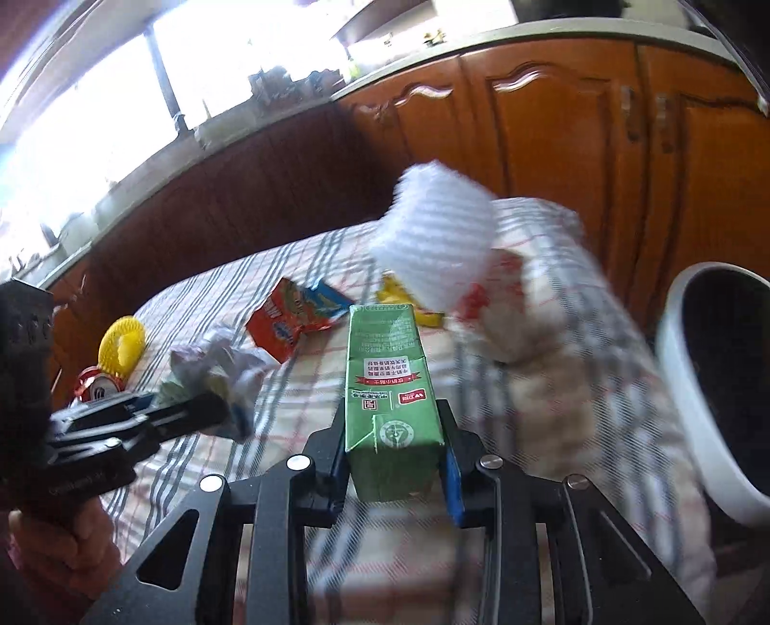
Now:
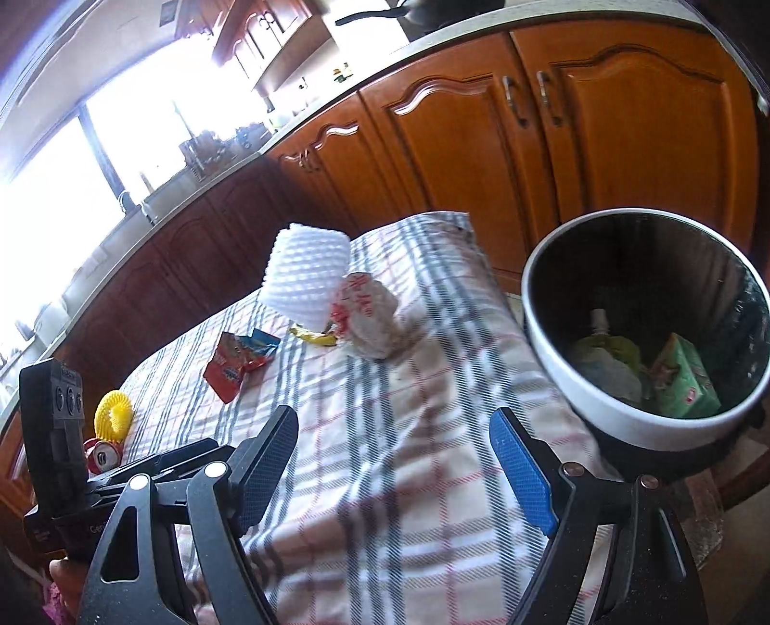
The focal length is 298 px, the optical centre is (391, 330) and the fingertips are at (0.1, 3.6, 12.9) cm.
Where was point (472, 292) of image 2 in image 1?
[618, 312]
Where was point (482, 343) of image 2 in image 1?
[631, 377]
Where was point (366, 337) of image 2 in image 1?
[502, 336]
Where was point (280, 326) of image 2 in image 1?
[354, 285]
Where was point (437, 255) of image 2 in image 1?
[568, 252]
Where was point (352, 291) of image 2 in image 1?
[502, 273]
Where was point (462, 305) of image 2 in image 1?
[610, 325]
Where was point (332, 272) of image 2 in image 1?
[478, 240]
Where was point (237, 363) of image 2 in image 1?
[296, 321]
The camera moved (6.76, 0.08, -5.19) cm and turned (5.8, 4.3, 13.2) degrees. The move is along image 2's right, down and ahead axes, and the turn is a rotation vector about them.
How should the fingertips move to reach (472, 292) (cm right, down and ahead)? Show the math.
Match in image 1: (618, 312)
Lens distortion: too large to triangulate
Depth ≈ 21.4 cm
Right of the camera ≈ 6.0 cm
Down from the camera ≈ -2.8 cm
Offset = (right, down, depth) - fingertips = (6.0, -2.8, 21.4) - (0.1, 3.6, 12.9) = (5.9, -6.4, 8.5) cm
Is that point where the fingertips would close? no
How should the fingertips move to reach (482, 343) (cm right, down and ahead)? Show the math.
Match in image 1: (631, 377)
Lens distortion: too large to triangulate
Depth ≈ 18.1 cm
Right of the camera ≈ 5.8 cm
Down from the camera ≈ 0.8 cm
Offset = (right, down, depth) - fingertips = (5.8, 0.8, 18.1) - (0.1, 3.6, 12.9) = (5.7, -2.8, 5.2) cm
Is that point where the fingertips would close? no
